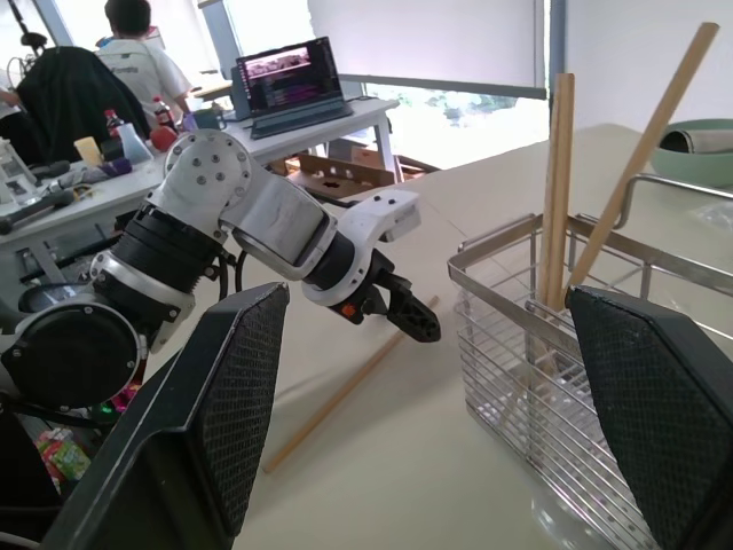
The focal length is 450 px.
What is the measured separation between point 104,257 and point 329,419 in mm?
205

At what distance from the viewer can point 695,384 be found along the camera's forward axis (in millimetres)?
62

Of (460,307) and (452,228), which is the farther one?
(452,228)

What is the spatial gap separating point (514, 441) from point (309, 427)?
155 millimetres

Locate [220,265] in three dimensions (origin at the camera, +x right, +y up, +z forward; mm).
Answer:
(-100, 7, 325)

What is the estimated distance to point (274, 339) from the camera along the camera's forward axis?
91mm

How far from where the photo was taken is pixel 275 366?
0.298ft

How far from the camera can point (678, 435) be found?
6.5cm

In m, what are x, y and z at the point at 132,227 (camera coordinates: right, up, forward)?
(-0.145, 0.030, 0.287)

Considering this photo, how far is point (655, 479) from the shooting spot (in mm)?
69

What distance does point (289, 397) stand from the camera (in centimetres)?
39.8

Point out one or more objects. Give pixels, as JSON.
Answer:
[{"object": "desk", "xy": [273, 144]}]

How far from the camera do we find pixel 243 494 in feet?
0.234

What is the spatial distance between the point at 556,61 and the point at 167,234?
1.080m

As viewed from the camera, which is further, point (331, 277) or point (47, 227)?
point (47, 227)

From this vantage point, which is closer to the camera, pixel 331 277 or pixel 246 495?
pixel 246 495

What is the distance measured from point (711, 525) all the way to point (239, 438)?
6.9 cm

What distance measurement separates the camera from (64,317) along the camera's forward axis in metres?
0.254
